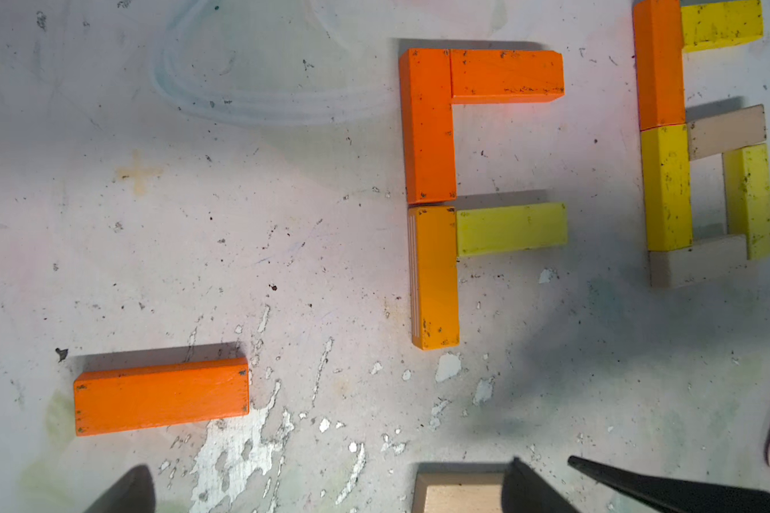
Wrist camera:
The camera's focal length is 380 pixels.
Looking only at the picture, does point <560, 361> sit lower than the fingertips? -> no
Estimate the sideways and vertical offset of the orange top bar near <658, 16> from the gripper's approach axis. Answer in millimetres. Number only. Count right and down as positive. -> (243, -105)
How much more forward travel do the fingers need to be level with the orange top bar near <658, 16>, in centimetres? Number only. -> 26.4
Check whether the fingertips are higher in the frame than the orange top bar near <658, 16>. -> no
